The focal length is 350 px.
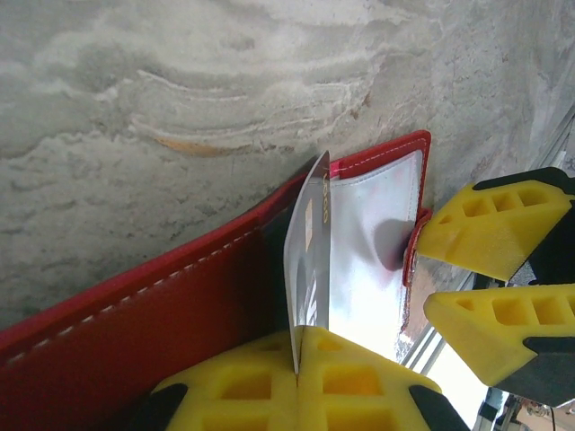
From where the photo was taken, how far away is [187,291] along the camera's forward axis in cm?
7.2

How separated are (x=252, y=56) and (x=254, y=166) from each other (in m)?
0.025

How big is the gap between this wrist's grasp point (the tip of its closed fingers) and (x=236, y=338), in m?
0.017

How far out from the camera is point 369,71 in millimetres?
110

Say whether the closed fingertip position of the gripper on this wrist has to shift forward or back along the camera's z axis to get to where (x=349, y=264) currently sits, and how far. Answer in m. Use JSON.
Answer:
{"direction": "forward", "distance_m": 0.035}

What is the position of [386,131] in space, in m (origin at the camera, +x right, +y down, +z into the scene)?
(0.035, -0.031, 0.128)

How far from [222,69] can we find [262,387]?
0.213ft

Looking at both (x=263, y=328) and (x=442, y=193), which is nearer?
(x=263, y=328)

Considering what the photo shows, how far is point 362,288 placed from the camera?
0.141 m

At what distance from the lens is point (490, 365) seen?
0.132 metres

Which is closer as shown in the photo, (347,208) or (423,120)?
(347,208)

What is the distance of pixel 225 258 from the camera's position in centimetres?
7.9

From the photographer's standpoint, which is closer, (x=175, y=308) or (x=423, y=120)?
(x=175, y=308)

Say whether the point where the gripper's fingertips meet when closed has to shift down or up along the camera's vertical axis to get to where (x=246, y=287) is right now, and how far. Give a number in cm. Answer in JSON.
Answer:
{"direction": "up", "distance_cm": 1.8}

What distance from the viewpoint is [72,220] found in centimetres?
5.8

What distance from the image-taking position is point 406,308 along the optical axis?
0.189 metres

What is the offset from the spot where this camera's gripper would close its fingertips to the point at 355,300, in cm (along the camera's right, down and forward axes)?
(2.4, -0.2, 4.7)

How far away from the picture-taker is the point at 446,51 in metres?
0.148

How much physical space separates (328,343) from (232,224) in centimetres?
3.5

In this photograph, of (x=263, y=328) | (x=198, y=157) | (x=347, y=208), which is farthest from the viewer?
(x=347, y=208)

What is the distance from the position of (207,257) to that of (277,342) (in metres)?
0.026

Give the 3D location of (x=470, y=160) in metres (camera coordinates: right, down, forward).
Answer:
(0.108, -0.034, 0.213)

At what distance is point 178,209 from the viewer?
0.239 ft

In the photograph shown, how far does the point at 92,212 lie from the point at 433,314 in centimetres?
13.2

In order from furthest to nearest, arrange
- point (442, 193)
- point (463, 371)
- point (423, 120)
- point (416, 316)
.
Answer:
point (463, 371), point (416, 316), point (442, 193), point (423, 120)

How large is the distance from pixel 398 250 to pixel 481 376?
5.9 centimetres

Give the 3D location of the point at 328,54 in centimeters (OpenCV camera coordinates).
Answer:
(1.0, -4.3, 9.4)
